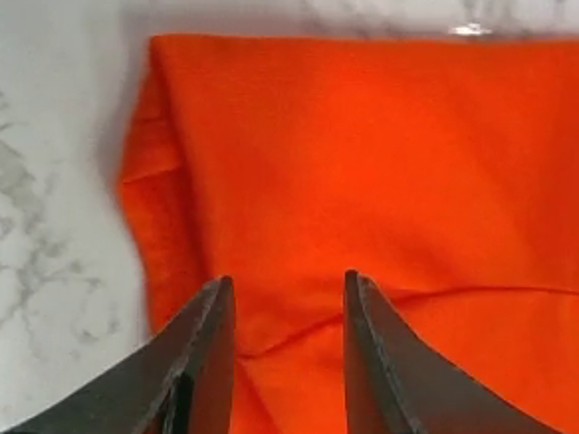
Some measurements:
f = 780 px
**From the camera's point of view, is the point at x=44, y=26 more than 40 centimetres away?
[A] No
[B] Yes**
A

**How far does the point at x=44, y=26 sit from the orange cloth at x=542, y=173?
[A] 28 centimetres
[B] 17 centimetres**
B

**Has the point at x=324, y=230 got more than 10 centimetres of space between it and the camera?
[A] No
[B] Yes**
B

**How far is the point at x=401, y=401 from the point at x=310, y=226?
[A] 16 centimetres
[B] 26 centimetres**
A

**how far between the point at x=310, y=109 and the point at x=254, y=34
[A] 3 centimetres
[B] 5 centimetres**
A

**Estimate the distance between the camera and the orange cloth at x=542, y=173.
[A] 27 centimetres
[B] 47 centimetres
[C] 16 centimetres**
A

